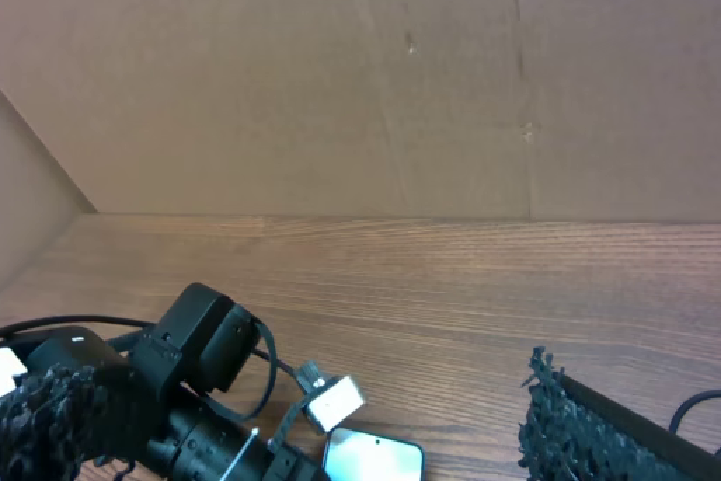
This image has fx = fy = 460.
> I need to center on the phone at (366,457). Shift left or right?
right
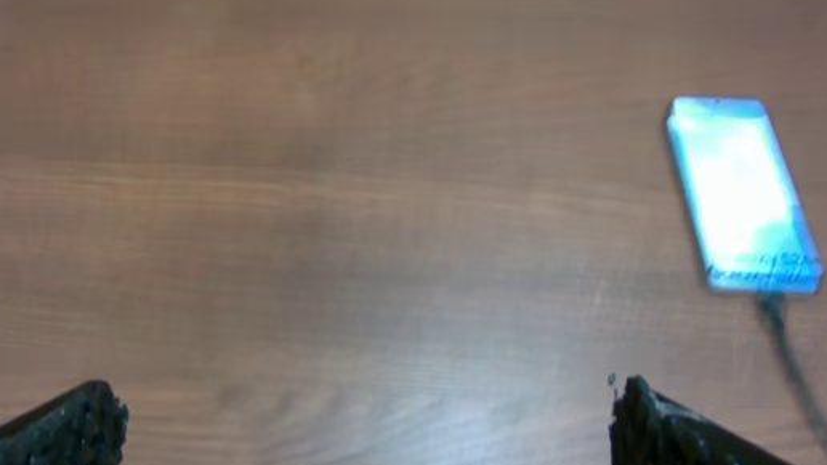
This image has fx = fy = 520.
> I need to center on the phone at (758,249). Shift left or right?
right
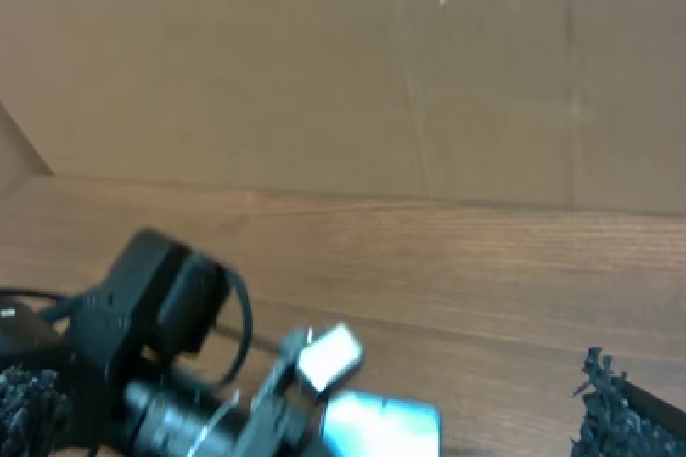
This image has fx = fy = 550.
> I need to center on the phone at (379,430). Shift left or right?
right
